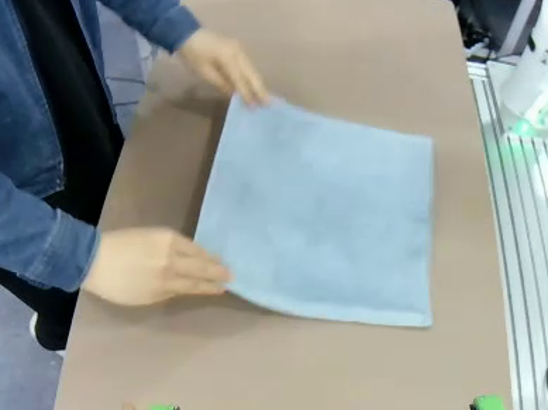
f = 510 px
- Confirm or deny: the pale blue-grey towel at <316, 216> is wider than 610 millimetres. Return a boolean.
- false
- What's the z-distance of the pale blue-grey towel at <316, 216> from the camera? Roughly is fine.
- Maybe 74 centimetres.
